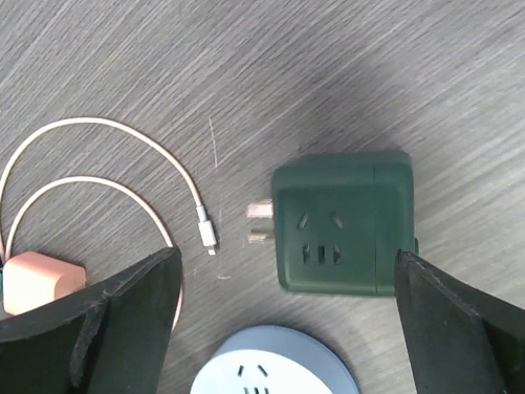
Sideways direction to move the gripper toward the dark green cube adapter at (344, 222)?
Right.
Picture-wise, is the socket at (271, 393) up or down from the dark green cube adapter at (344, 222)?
Down.
